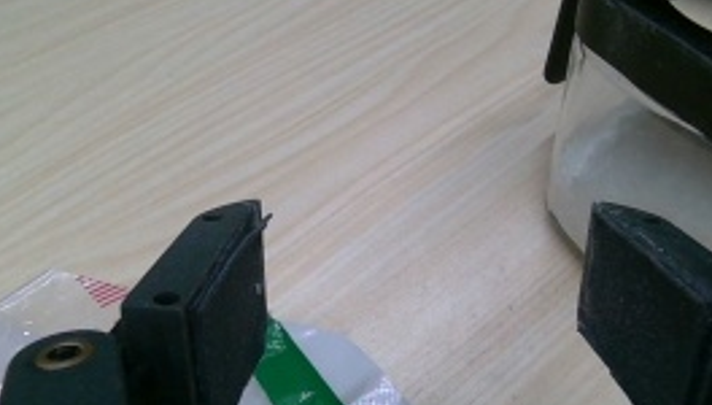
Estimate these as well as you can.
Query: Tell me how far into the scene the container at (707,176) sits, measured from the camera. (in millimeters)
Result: 129 mm.
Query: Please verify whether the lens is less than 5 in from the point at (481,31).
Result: no
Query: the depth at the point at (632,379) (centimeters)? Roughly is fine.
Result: About 8 cm from the camera.
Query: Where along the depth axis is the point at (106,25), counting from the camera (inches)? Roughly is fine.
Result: Approximately 13 in.
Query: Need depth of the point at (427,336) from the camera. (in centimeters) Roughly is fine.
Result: About 17 cm from the camera.
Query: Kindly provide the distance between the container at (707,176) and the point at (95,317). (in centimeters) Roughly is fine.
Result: The distance is about 14 cm.
